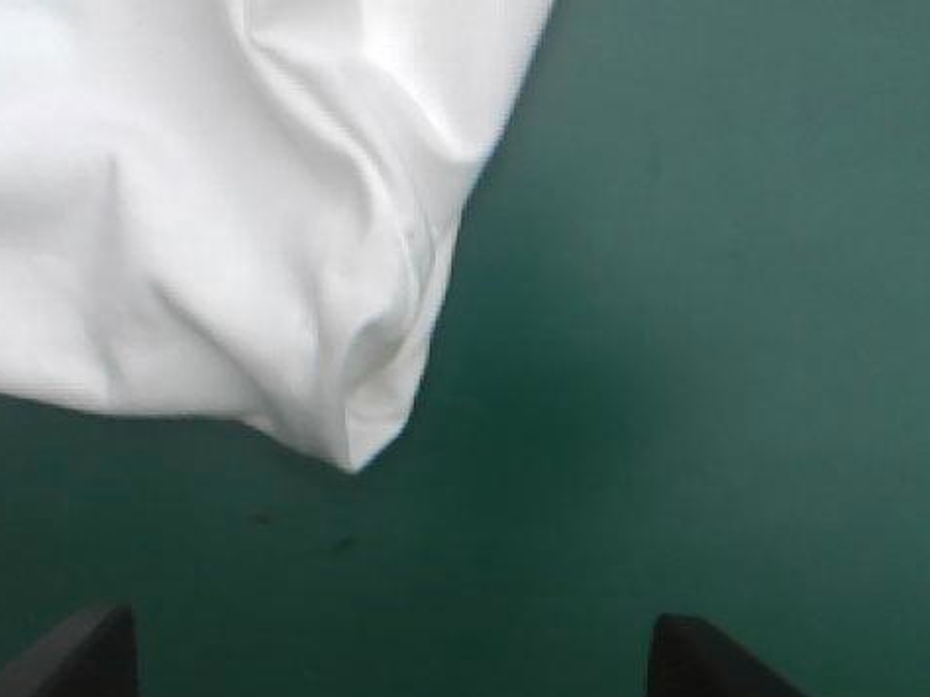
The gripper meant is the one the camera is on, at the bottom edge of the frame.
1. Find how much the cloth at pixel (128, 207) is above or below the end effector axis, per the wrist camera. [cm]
up: 4.7 cm
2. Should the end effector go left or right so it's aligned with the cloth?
left
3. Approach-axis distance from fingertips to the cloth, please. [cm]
8.5 cm
